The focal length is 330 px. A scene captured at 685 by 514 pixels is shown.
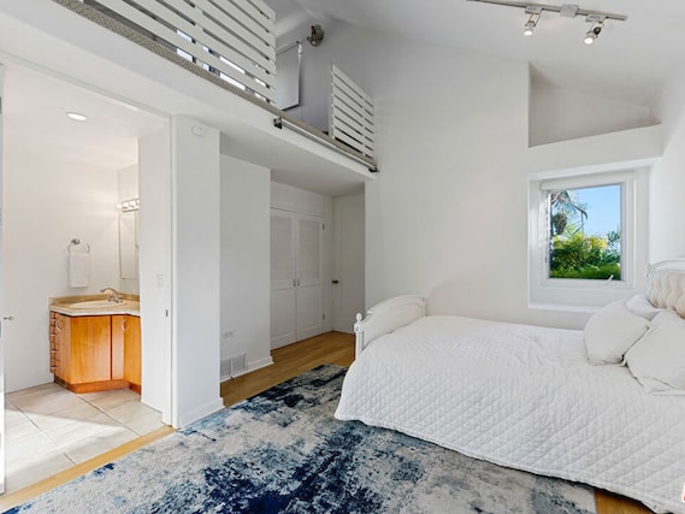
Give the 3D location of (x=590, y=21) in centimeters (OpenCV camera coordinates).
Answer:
(162, -154, 209)

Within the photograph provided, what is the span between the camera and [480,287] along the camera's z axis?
332 cm

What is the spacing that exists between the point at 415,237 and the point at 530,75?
1.92 metres

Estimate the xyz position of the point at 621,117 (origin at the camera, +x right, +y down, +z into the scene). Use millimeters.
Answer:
(2540, -1267, 2886)

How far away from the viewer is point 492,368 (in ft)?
6.42

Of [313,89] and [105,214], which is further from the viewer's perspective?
[313,89]

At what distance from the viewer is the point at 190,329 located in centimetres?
246

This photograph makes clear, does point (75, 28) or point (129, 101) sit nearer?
point (75, 28)

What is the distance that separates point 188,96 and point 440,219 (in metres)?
2.57

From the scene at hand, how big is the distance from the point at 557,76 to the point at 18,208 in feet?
16.7

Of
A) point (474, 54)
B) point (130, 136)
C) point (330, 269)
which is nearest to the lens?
point (130, 136)

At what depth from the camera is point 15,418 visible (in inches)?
100

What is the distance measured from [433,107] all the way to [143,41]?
279 cm

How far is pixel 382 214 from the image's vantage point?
3962mm

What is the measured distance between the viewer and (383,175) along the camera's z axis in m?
3.96

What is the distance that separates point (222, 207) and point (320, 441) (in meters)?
2.32

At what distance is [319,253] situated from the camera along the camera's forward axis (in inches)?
201

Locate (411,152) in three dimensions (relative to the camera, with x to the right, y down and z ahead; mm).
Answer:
(799, -1204, 3757)

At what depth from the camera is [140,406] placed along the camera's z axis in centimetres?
275

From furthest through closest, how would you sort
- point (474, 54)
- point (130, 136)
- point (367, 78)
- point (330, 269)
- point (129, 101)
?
point (330, 269) → point (367, 78) → point (474, 54) → point (130, 136) → point (129, 101)

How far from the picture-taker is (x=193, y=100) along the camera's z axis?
2.11 metres

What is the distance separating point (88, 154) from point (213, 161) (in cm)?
155

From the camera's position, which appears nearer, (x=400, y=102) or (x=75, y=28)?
(x=75, y=28)
